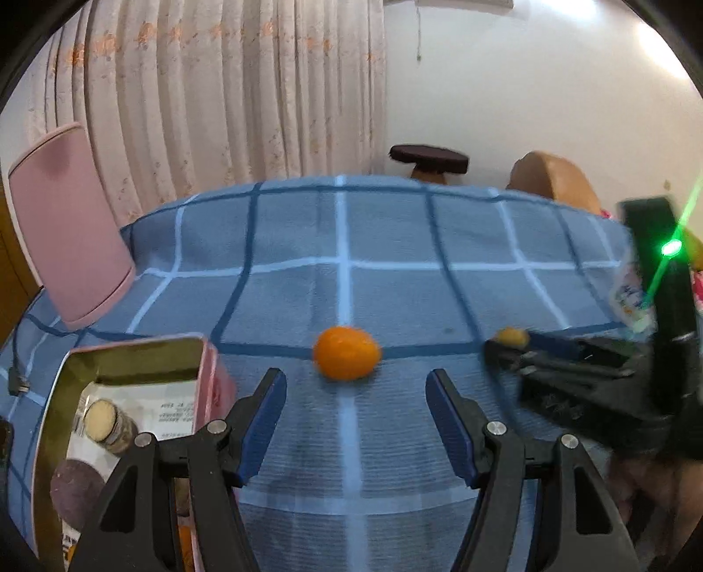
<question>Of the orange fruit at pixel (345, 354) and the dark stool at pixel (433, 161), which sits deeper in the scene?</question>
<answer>The dark stool</answer>
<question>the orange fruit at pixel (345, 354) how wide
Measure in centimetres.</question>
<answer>About 4.0 cm</answer>
